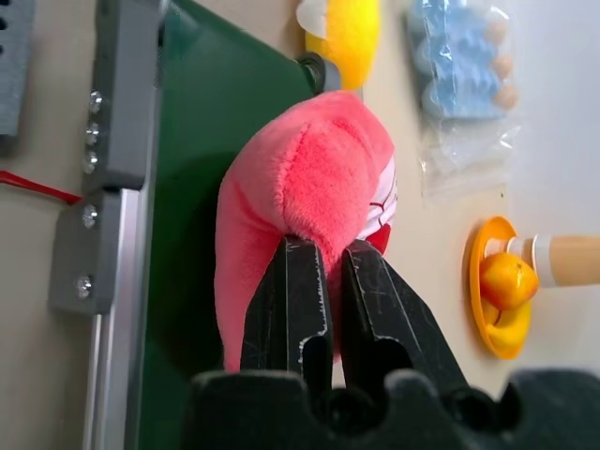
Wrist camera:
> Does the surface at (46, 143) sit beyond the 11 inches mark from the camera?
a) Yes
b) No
b)
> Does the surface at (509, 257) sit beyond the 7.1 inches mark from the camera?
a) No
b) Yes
b)
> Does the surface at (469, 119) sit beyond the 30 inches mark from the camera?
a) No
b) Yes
a)
